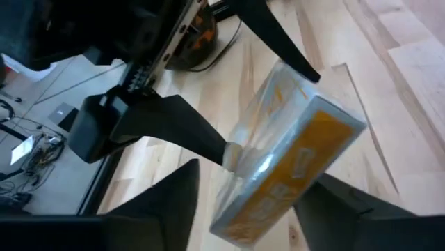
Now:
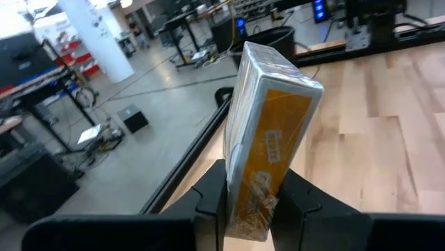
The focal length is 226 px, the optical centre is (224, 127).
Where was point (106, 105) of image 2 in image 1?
[34, 111]
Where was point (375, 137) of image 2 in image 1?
hidden
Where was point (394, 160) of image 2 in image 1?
hidden
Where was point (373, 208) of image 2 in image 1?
hidden
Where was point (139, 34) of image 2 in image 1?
hidden
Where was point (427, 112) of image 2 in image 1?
[379, 50]
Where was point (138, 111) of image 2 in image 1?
[72, 109]
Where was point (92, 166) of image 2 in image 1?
[38, 184]
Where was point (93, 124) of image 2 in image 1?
[23, 138]
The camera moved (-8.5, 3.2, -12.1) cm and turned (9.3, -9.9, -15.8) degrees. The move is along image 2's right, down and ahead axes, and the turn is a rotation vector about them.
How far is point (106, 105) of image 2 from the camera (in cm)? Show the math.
In image 1: (34, 111)
Lens distortion: small
Corrected for the turn = (34, 111) rotated by (-9.3, 9.9, 15.8) degrees = (99, 107)
Shift in x = 99 - 106 = -7 px, too small to triangulate
Depth by eye: about 408.7 cm
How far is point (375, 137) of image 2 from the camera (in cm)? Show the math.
In image 1: hidden, so can't triangulate
Depth by eye: about 35.2 cm
